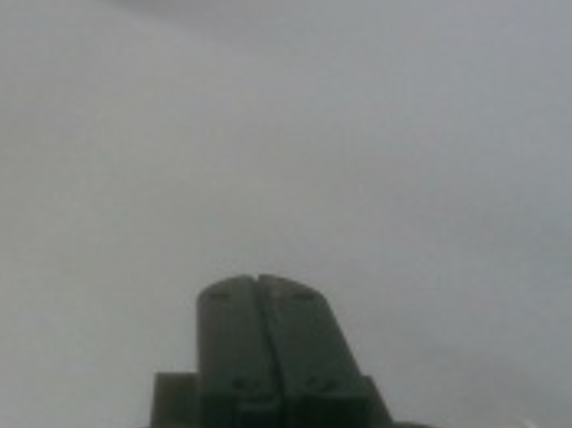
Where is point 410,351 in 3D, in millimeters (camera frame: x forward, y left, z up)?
(172, -29, -33)

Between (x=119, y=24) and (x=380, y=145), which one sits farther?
(x=119, y=24)

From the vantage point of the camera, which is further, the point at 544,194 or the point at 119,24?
the point at 119,24

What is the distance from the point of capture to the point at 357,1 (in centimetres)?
23.9

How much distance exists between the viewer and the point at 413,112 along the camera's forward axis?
214 millimetres

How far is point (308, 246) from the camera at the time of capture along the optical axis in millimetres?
188

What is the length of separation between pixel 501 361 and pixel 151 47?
14.0 centimetres

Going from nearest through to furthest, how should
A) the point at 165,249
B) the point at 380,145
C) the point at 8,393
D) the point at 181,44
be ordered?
the point at 8,393
the point at 165,249
the point at 380,145
the point at 181,44

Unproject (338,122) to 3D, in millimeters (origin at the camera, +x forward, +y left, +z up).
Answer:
(211, -14, 26)

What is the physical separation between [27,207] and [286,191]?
0.072 m

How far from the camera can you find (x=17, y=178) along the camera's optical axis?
19.9 centimetres

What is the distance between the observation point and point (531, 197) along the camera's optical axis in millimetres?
198

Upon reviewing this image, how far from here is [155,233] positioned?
0.189 metres

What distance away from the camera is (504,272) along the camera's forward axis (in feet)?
0.607

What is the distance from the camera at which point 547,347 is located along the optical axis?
6.85 inches

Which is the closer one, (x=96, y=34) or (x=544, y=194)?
(x=544, y=194)

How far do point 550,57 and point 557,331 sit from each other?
0.296ft

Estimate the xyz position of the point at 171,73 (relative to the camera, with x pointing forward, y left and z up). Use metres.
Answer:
(0.222, 0.036, 0.043)

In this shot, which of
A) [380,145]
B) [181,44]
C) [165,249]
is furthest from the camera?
[181,44]

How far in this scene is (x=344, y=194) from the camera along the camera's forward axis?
0.197 metres

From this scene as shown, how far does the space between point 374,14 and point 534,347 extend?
0.117 metres

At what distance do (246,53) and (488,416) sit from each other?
5.04 inches

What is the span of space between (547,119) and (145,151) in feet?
0.372
